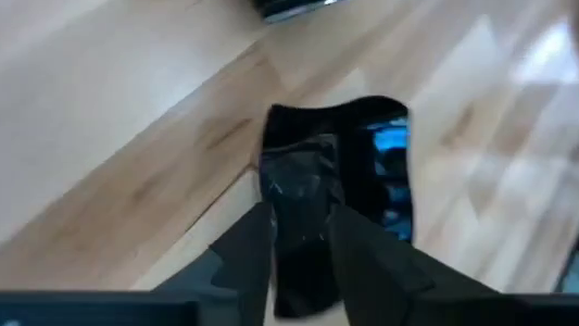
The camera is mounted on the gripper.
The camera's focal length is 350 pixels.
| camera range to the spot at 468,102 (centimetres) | 27.6 |
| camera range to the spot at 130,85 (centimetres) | 13.3 |
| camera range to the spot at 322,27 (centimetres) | 18.6 |
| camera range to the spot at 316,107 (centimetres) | 18.7 |
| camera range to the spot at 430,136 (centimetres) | 25.0 |
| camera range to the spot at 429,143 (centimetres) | 25.0 |
